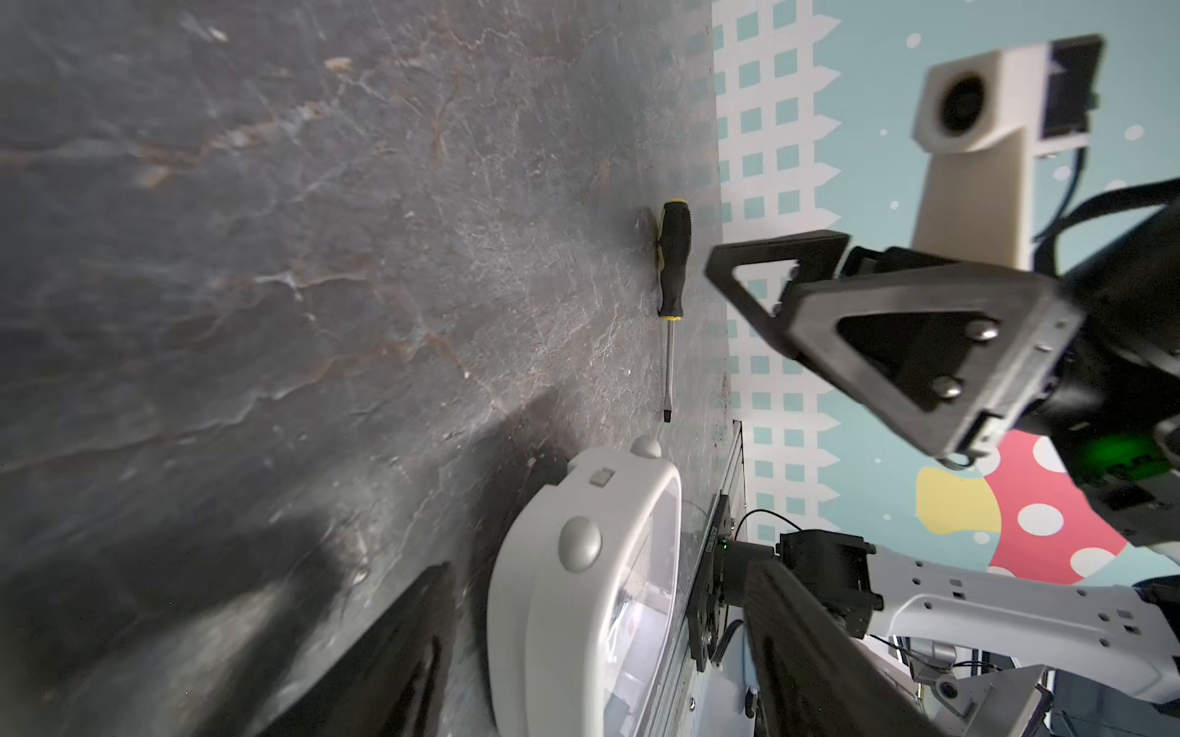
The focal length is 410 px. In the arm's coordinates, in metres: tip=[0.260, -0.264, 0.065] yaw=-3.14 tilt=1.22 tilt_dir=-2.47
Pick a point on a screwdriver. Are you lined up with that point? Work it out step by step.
Screwdriver: pixel (673, 241)
Going straight down, the gripper lands at: (429, 561)
Offset right in the image ≈ 0.187 m
Offset up in the image ≈ 0.159 m
Image right, in the arm's axes = (cos(yaw), sin(yaw)) = (cos(-3.14), sin(-3.14)) = (-1.000, -0.002)
Image up, in the arm's axes = (-sin(yaw), cos(yaw)) = (0.002, -1.000)
Move = offset right × image right + offset up × image up = 0.187 × (-1.000, -0.002) + 0.159 × (0.002, -1.000) = (-0.187, -0.159) m
Goal = tip + move = (0.260, -0.264) + (-0.187, -0.159) = (0.073, -0.423) m
Length of the move = √((-0.187)² + (-0.159)²) = 0.245 m
Lined up (within 0.02 m)? 0.245 ≥ 0.02, so no
